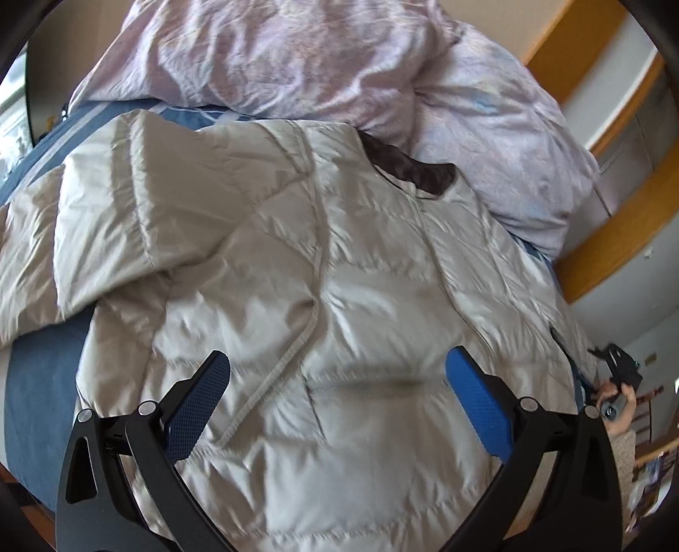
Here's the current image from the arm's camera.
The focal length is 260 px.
Taking depth into account, the surface at (x=224, y=487) and the surface at (x=176, y=270) are 14.1 cm apart.
Comparing the surface at (x=176, y=270) with the surface at (x=224, y=487), the object at greater depth is the surface at (x=176, y=270).
The depth at the surface at (x=414, y=194) is 36.1 cm.
From where the picture was taken, the surface at (x=315, y=445) is about 12.2 cm away.
In this image, the depth of the surface at (x=230, y=106) is roughly 31.8 cm.
The distance separating the surface at (x=230, y=106) and the surface at (x=152, y=284) is roughly 32.0 cm.
In terms of distance to the camera, between the surface at (x=379, y=189) and the surface at (x=152, y=284) the larger belongs to the surface at (x=379, y=189).
